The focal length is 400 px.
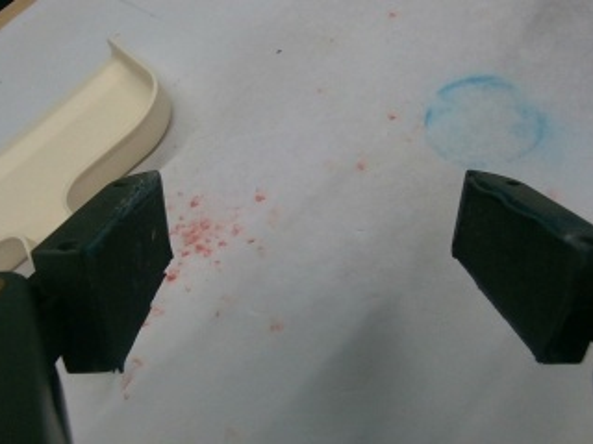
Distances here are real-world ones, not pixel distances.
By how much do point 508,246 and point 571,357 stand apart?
0.081 ft

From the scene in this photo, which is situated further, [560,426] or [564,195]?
[564,195]

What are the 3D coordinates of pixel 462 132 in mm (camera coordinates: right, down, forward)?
(68, -37, 166)

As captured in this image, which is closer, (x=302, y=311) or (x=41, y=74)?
(x=302, y=311)

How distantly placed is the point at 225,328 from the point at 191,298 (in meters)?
0.020

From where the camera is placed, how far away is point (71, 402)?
15.3cm

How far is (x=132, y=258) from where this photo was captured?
88 mm

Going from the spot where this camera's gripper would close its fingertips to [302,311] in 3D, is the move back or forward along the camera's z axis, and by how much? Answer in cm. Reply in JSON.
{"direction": "forward", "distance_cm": 3.9}

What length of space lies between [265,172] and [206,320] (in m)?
0.070

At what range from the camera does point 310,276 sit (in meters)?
0.152

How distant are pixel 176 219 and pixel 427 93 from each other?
0.127 metres

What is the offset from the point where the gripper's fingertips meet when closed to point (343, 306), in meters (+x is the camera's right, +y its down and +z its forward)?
(0.014, 0.035, 0.036)

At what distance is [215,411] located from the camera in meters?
0.137

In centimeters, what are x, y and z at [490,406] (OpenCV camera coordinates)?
(5.7, 5.4, 11.7)

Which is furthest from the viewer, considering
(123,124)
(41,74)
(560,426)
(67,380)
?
(41,74)

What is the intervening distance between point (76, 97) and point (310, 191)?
0.180 meters

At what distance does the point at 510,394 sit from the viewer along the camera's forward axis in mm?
117

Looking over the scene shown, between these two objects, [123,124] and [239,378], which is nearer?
[239,378]

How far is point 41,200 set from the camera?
0.711ft

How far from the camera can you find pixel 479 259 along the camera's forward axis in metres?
0.100

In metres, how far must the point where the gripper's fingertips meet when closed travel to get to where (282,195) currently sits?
0.068

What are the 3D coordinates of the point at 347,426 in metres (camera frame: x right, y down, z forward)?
(0.016, 0.064, 0.125)

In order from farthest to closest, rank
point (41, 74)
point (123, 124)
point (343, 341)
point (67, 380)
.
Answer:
point (41, 74), point (123, 124), point (67, 380), point (343, 341)

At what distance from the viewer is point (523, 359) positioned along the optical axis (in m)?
0.121

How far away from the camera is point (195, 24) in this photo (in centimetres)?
26.2

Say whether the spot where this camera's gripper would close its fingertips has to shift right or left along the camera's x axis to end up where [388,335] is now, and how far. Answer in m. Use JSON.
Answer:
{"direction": "right", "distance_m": 0.027}
